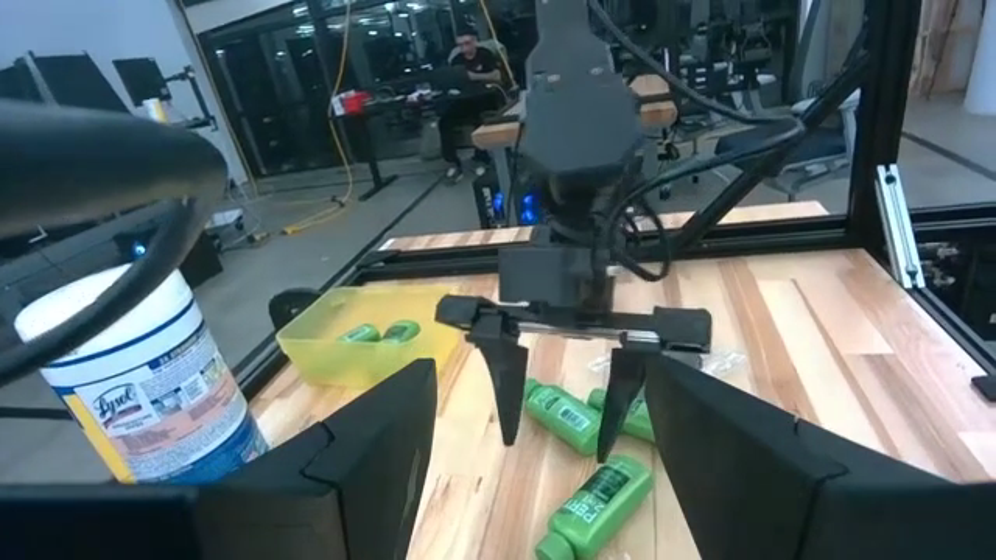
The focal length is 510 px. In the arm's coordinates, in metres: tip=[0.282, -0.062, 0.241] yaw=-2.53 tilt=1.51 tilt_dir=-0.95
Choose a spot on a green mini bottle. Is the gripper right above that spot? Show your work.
Green mini bottle: pixel (557, 411)
Spot straight below the gripper: below the picture
Offset right in the picture: about 0.005 m
Offset up in the picture: about 0.267 m
Picture right, in the arm's axes = (cos(yaw), sin(yaw)) = (cos(-2.53), sin(-2.53)) = (-0.819, -0.574)
Picture up, in the arm's axes = (-sin(yaw), cos(yaw)) = (0.574, -0.819)
Move = offset right * picture right + offset up * picture up = 0.005 * (-0.819, -0.574) + 0.267 * (0.574, -0.819) = (0.149, -0.222) m
New position = tip + move = (0.282, -0.062) + (0.149, -0.222) = (0.431, -0.284) m
Length of the move = sqrt(0.149^2 + (-0.222)^2) = 0.267 m
Lined up (within 0.02 m)? 0.267 >= 0.02, so no
